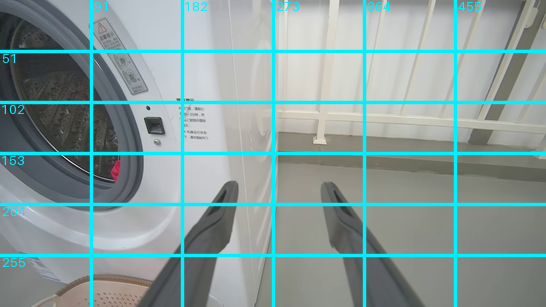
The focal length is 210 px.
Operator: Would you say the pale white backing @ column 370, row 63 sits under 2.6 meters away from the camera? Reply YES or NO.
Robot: YES
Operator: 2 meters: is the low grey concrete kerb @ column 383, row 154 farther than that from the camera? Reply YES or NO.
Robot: NO
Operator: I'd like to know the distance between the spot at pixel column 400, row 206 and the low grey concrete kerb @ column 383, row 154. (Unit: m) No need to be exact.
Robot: ~0.34 meters
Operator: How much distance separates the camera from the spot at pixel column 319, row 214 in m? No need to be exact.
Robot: That's 0.82 meters.
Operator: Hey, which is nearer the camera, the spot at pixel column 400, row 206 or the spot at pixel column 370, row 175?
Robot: Going with the spot at pixel column 400, row 206.
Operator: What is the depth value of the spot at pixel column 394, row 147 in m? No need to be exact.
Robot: 1.17 meters, roughly.
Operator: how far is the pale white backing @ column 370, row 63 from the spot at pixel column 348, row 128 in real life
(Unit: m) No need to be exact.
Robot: I get 0.38 meters.
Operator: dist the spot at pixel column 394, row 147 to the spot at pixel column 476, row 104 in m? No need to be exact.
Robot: Looks like 0.46 meters.
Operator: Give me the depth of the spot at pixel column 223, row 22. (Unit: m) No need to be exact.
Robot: I'd estimate 0.20 meters.
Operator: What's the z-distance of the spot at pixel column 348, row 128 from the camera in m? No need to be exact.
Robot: Roughly 1.30 meters from the viewpoint.
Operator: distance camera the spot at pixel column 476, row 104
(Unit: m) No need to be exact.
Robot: I'd estimate 1.05 meters.
